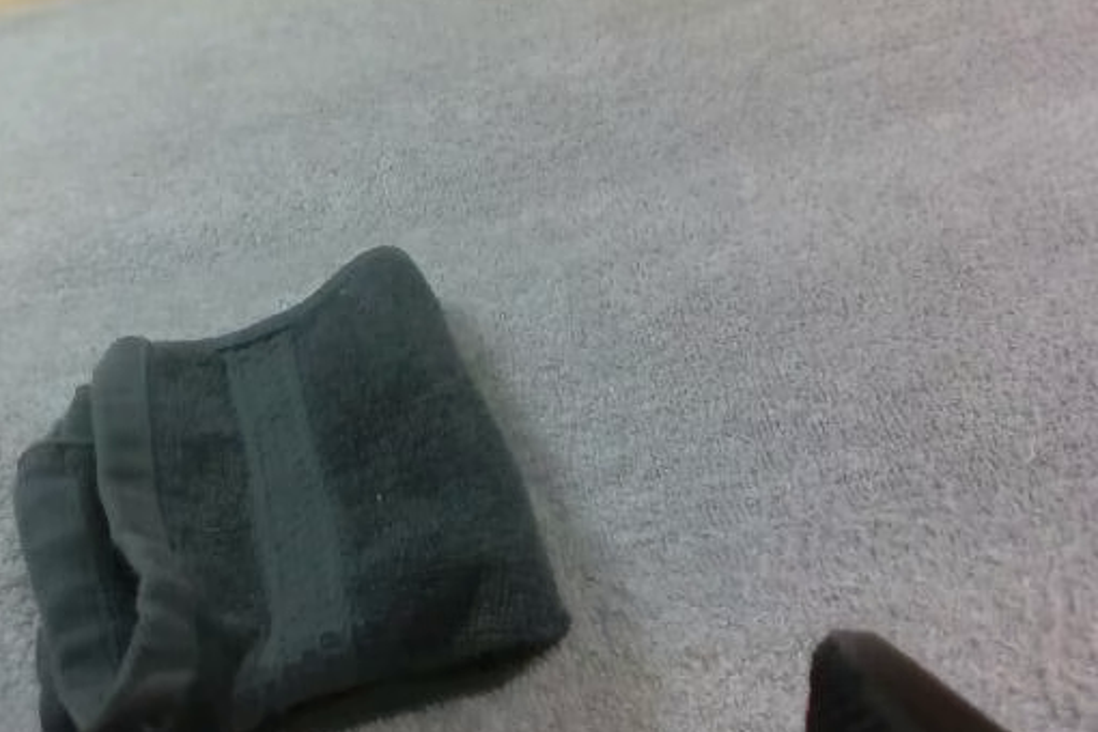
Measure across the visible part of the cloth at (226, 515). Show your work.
Real span ≈ 13.2 cm
Endpoints: (31, 572), (501, 437)
Span in pixels = sqrt((501 - 31)^2 + (572 - 437)^2) = 489 px
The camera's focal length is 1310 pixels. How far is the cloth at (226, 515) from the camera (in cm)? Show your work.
Distance from the camera = focal length * real span / span in pixels = 1310 * 13.2 / 489 = 35.4 cm
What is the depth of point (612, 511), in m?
0.39
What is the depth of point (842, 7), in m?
0.53
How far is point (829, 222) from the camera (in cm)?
45.3
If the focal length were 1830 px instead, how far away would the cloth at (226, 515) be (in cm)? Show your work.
Distance from the camera = focal length * real span / span in pixels = 1830 * 13.2 / 489 = 49.4 cm
